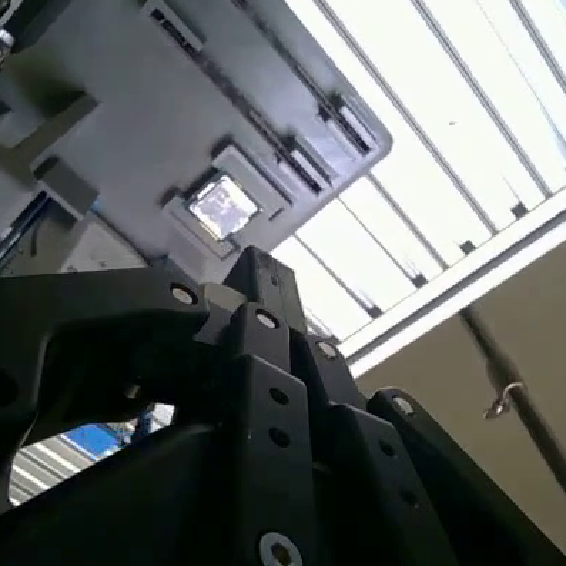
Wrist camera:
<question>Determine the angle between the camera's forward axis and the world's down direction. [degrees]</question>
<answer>30</answer>
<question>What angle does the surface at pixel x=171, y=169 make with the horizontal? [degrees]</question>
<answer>1</answer>
